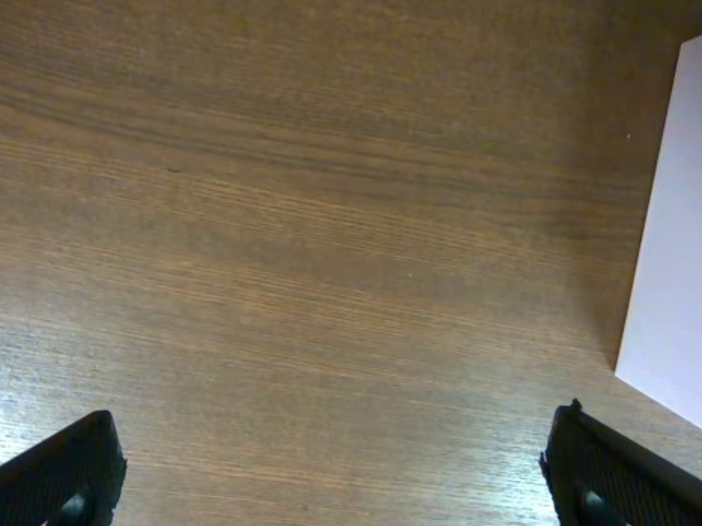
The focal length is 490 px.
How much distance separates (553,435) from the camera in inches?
3.74

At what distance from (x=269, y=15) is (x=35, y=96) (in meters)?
0.126

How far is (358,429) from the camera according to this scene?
0.932ft

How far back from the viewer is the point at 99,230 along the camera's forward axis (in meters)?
0.255

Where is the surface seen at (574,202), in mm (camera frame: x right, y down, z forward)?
(125, -34, 274)

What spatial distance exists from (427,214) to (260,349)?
0.390ft

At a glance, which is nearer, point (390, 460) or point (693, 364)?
point (693, 364)

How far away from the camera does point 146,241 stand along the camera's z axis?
0.258m

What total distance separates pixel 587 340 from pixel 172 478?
25.5 centimetres

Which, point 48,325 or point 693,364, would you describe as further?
point 48,325

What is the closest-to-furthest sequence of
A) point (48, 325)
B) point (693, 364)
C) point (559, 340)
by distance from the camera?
point (693, 364) → point (48, 325) → point (559, 340)

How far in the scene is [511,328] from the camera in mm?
283

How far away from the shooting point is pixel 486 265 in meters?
0.276

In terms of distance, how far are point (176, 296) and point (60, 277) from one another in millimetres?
62

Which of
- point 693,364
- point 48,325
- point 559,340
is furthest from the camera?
point 559,340

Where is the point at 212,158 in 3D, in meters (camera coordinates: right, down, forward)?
(-0.073, -0.055, 0.254)

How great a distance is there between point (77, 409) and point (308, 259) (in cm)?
15.6

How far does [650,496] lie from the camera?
6.6cm

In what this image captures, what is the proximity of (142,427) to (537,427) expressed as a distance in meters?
0.231

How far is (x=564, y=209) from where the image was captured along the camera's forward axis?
0.274 m

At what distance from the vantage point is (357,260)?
26.9 cm

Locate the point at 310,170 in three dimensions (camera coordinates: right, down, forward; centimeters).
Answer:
(-2.2, -4.9, 25.9)
